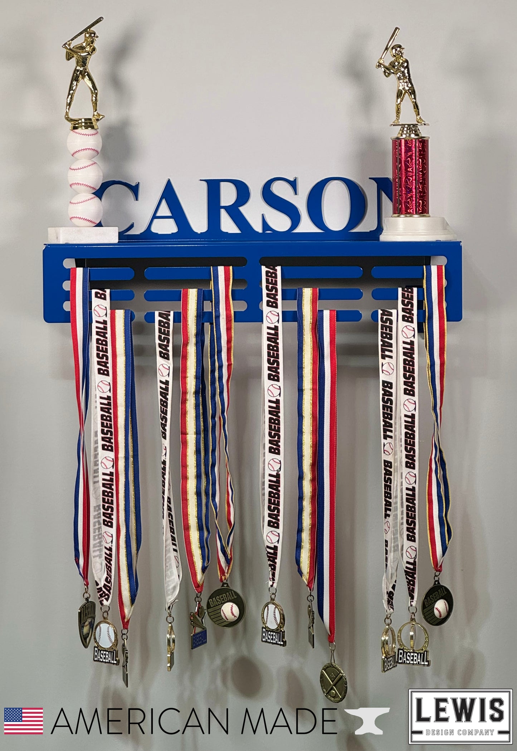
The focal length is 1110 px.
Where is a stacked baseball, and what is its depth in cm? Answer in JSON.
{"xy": [85, 177], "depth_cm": 127.8}
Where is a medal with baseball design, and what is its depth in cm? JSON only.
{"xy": [328, 502], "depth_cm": 131.1}
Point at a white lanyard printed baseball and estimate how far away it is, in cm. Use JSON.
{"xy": [409, 470], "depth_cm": 130.1}
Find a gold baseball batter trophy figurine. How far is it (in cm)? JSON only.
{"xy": [84, 151], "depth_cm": 127.6}
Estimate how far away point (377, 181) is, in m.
1.341
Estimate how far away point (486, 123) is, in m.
1.334
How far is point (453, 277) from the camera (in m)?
1.272
